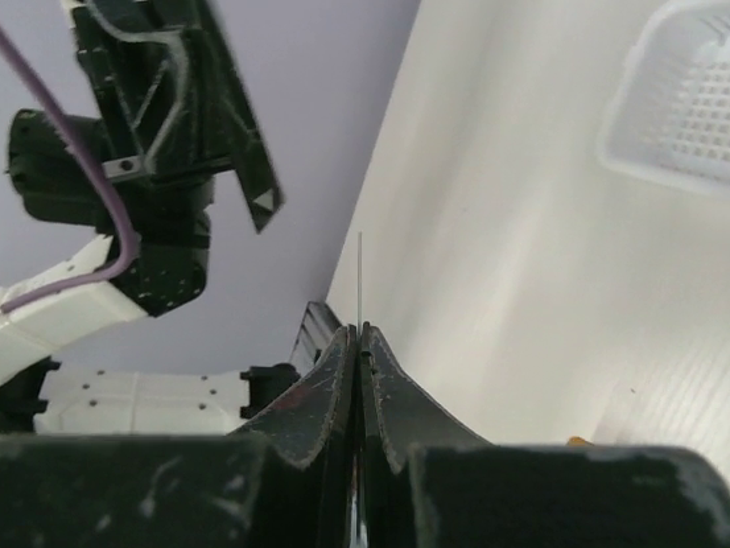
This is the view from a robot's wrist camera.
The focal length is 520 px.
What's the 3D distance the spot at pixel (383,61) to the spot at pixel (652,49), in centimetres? Somewhere around 56.2 centimetres.
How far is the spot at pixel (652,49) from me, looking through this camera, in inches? 12.4 inches.
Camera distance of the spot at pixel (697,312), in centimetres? About 29.0 centimetres from the camera.
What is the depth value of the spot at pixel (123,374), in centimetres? Roughly 52.7 centimetres.
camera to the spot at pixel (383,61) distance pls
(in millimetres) 818 millimetres from the camera.
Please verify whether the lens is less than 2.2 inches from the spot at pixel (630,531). yes
